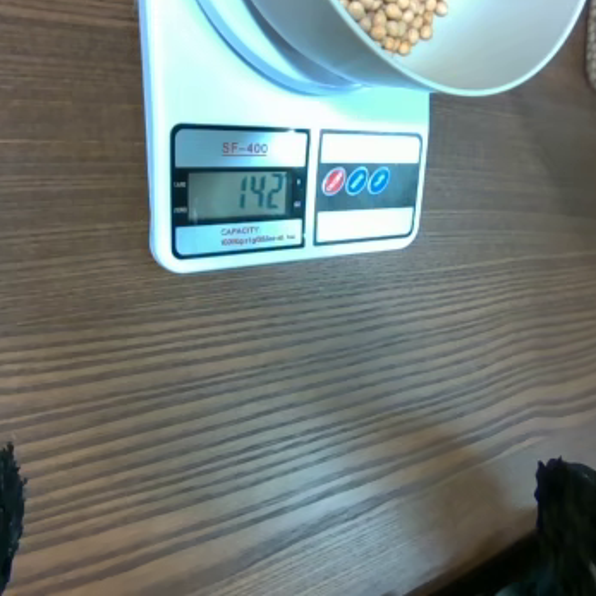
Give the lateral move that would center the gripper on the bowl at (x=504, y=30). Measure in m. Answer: Roughly 0.089 meters to the right.
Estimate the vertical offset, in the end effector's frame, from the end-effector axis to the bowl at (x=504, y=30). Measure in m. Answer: You'd move 0.067 meters up.
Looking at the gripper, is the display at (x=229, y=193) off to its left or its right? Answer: Confirmed: left.
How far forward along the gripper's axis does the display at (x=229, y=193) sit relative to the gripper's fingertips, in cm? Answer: 16.4 centimeters in the pointing direction.
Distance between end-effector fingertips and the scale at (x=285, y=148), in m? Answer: Approximately 0.183 meters.
